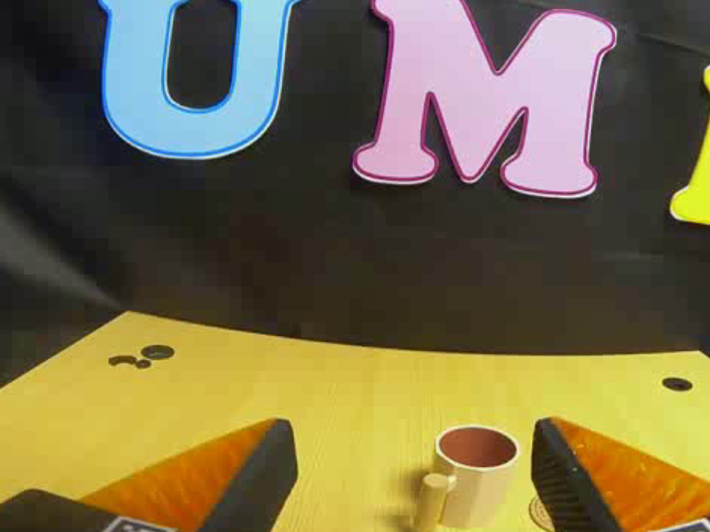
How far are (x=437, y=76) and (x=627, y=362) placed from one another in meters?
0.63

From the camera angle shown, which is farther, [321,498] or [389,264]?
[389,264]

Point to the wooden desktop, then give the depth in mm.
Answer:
[345,382], 679 mm

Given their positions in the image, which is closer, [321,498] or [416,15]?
[321,498]

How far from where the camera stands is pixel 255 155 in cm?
68.8

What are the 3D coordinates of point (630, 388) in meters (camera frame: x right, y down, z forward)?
(0.422, 0.231, 0.648)

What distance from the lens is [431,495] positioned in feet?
1.14

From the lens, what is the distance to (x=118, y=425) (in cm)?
50.6

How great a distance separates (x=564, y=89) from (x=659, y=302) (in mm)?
447

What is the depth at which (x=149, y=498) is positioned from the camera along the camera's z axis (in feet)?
0.32

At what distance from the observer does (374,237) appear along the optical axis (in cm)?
72.8

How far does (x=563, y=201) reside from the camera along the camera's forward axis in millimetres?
675

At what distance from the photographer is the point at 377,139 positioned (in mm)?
660

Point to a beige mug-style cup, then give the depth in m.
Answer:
[471,476], 0.362 m

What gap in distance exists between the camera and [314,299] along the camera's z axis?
30.65 inches

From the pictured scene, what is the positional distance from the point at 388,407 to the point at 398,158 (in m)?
0.39

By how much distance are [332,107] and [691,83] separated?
563 millimetres

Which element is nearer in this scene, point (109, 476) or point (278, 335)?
point (109, 476)

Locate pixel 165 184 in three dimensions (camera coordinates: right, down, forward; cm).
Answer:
(-30.3, -13.8, 71.3)
